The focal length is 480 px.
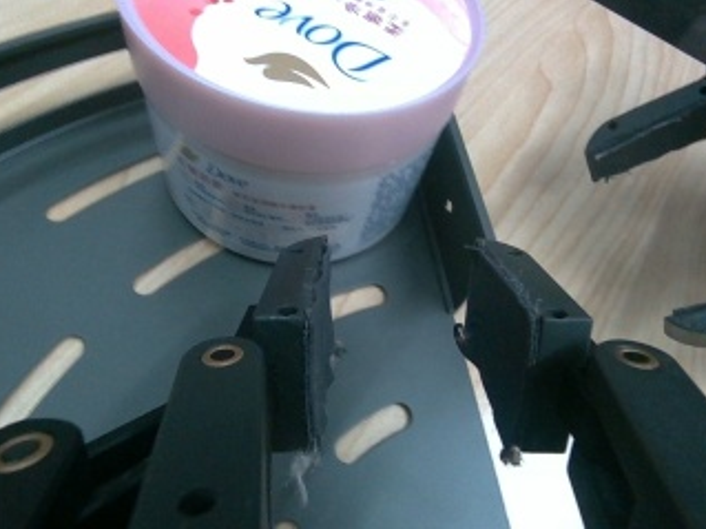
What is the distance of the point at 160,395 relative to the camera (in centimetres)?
13.6

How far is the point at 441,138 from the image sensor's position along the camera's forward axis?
6.31 inches

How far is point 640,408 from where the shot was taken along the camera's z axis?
0.200 feet

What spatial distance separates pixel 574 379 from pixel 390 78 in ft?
0.257

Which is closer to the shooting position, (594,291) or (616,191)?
(594,291)

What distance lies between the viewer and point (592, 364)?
0.072m

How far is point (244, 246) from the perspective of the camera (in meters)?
0.154

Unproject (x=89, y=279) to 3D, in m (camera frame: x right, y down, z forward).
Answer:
(-0.082, 0.005, 0.148)

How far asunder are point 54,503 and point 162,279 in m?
0.108

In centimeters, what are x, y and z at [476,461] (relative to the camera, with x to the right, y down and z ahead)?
(3.7, 5.8, 14.2)

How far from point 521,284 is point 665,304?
0.139m

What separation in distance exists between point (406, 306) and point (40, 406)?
11.1 centimetres

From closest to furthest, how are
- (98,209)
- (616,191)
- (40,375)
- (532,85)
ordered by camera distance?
(40,375), (98,209), (616,191), (532,85)

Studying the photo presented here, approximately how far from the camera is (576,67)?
25.7 centimetres

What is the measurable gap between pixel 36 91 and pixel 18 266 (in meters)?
0.065

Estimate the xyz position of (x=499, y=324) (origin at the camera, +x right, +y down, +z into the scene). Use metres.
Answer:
(0.027, 0.011, 0.089)

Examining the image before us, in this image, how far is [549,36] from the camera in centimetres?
26.7

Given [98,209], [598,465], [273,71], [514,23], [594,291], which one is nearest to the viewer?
[598,465]

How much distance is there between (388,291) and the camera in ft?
0.540

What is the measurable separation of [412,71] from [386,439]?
101mm

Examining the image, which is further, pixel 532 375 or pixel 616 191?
pixel 616 191

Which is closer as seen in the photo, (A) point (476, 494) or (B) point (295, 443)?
(B) point (295, 443)

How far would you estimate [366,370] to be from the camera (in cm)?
15.0
